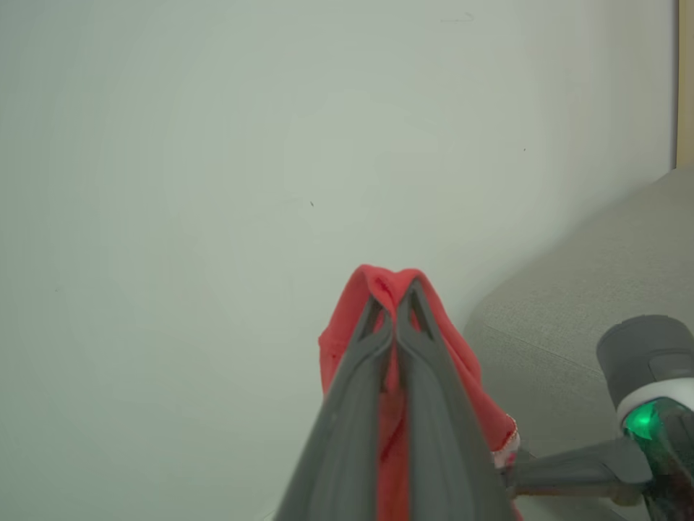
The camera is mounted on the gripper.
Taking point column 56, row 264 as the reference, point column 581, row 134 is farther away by forty-two centimetres.
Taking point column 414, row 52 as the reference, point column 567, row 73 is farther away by nineteen centimetres.
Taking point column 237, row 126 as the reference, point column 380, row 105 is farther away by nine centimetres.
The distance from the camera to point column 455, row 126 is seventy centimetres.
